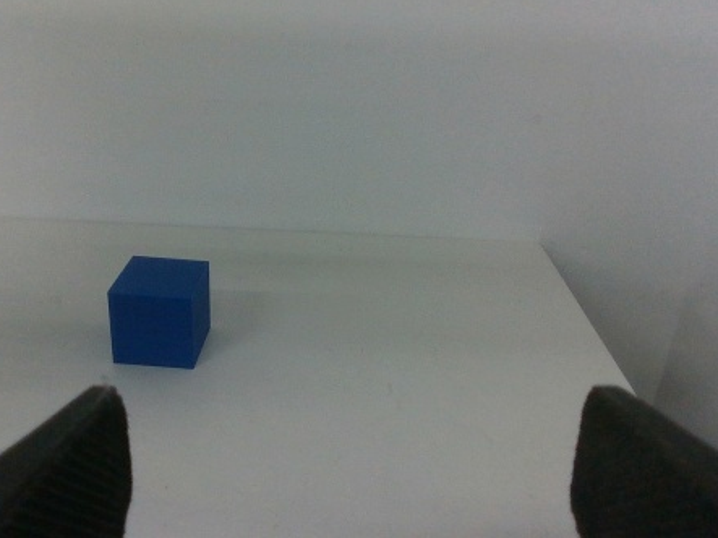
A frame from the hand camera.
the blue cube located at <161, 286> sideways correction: left by 9.8 centimetres
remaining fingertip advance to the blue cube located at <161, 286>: 30.5 centimetres
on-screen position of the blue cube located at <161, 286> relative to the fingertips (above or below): above
